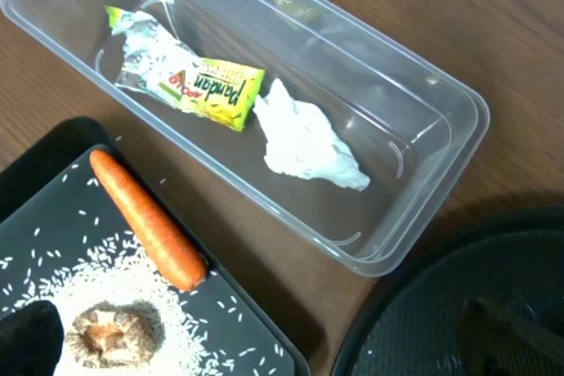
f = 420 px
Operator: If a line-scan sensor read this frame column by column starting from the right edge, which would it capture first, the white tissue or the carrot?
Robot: the white tissue
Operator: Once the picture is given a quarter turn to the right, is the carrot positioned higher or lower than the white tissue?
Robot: higher
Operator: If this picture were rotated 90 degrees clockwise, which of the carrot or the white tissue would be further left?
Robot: the carrot
